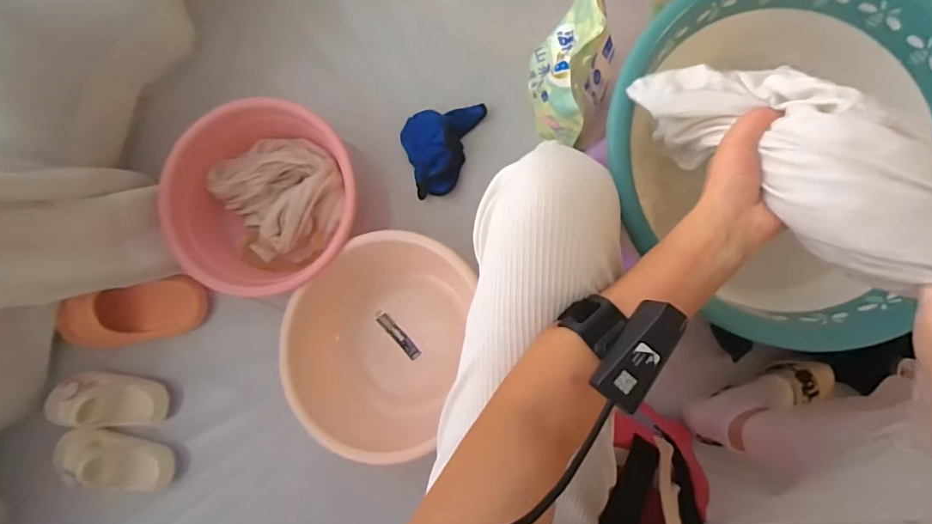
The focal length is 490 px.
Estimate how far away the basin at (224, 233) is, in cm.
80.1
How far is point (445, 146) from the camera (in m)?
0.795
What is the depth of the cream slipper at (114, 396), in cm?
77.9
